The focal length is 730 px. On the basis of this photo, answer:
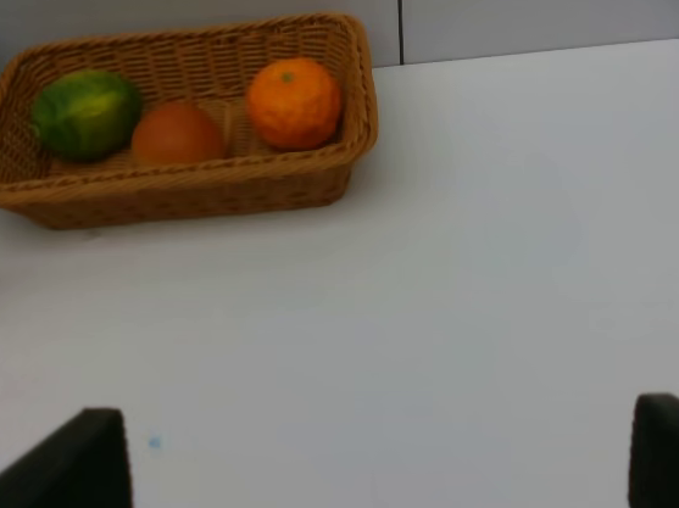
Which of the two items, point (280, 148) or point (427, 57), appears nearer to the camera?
point (280, 148)

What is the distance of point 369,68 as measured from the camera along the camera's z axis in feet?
1.912

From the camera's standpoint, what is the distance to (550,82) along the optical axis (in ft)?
2.191

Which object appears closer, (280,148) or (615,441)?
(615,441)

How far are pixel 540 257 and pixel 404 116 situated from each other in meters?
0.203

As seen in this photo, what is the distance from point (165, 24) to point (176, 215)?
20.0 cm

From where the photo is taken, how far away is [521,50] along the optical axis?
703mm

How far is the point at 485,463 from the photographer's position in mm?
409

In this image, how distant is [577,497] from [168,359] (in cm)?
26.1

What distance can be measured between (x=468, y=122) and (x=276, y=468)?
0.353 m

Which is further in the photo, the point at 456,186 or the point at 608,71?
the point at 608,71

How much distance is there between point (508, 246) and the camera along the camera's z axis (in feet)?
1.724

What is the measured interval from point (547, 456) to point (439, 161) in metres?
0.272

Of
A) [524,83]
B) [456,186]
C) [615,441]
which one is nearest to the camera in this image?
[615,441]

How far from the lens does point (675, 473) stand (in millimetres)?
109

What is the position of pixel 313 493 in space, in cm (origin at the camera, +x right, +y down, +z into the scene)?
(-1.4, 13.2, 40.7)

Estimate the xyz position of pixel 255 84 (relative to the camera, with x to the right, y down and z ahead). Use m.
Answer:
(-0.067, -0.136, 0.591)

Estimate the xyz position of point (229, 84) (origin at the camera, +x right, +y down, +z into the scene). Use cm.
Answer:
(-10.0, -15.4, 67.1)

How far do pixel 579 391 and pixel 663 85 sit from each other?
343 mm

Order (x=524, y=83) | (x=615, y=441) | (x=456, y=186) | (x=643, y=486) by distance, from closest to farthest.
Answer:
(x=643, y=486)
(x=615, y=441)
(x=456, y=186)
(x=524, y=83)

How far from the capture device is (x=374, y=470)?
41.3cm

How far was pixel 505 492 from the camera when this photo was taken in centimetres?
39.7

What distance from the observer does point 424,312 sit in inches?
19.27
